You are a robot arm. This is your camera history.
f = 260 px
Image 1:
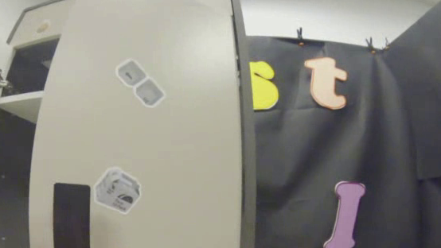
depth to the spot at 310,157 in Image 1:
0.841 metres
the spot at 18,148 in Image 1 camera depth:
0.456 metres
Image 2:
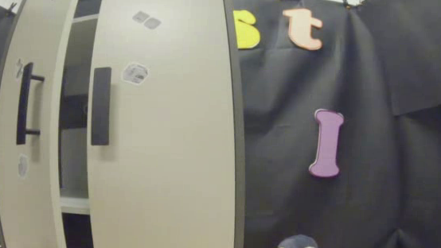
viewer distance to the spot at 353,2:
1.045 metres
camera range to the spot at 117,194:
0.389 metres
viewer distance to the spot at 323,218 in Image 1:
0.775 metres
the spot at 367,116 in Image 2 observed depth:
0.938 metres
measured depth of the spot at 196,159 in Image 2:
0.407 metres
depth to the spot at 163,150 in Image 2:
0.407 metres
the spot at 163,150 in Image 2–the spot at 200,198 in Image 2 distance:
0.109 metres
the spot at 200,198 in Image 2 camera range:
0.394 metres
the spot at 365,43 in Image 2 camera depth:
0.979 metres
